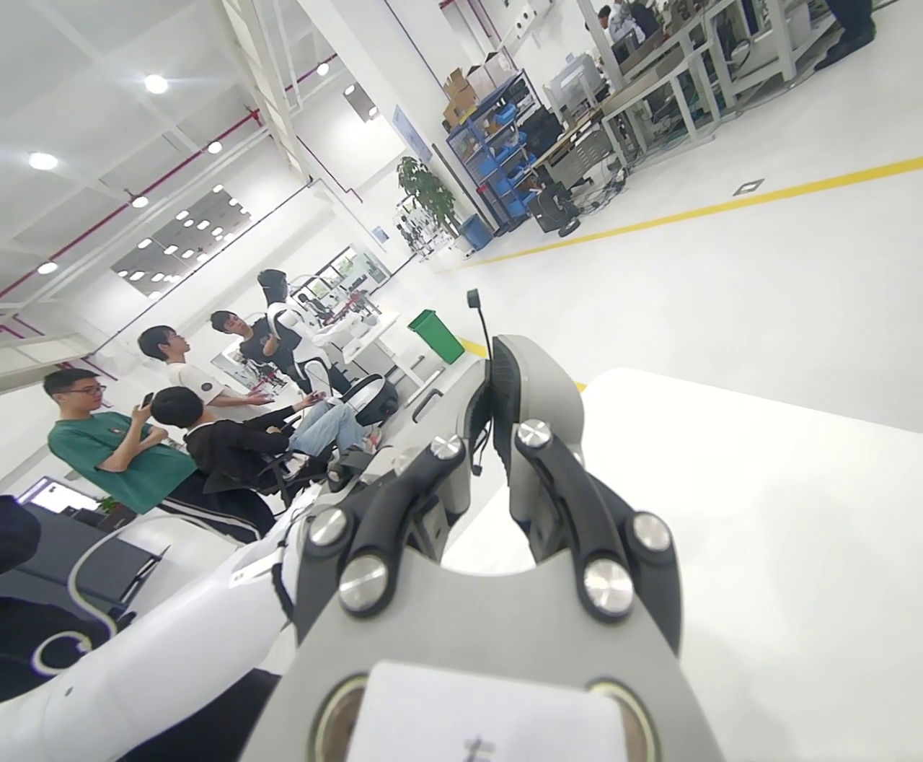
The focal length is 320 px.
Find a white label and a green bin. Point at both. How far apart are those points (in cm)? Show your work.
White label: at (418, 713), depth ≈ 4.4 cm
Green bin: at (427, 326), depth ≈ 268.2 cm
Gap in the image plane ≈ 58.1 cm
Depth gap = 268.2 − 4.4 = 263.8 cm
Distance = √(gap in the image plane² + depth gap²) = √(58.1² + 263.8²) = 270.1 cm
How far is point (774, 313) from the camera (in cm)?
123.3
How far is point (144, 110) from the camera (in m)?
4.25
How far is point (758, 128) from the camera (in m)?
2.37
